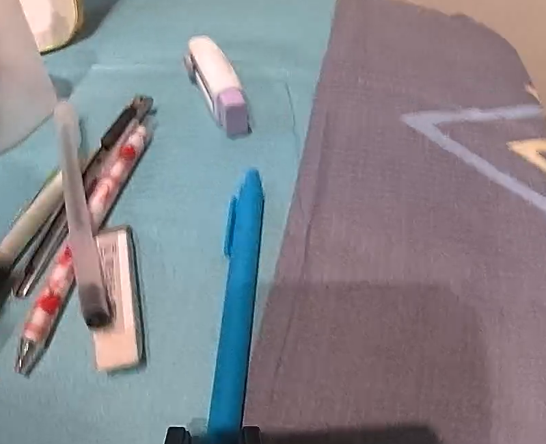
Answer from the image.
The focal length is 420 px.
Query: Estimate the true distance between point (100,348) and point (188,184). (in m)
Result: Point (188,184) lies at a distance from point (100,348) of about 0.086 m.
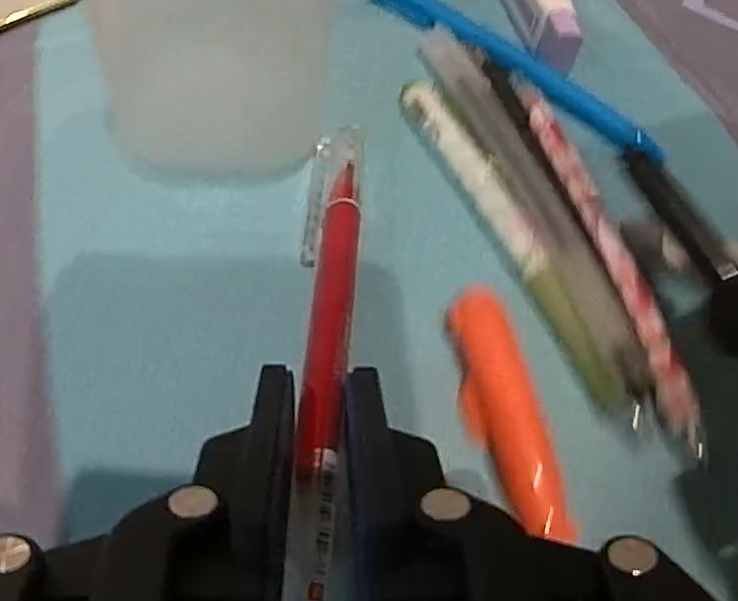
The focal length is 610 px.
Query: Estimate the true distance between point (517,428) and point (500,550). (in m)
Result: Point (500,550) lies at a distance from point (517,428) of about 0.060 m.
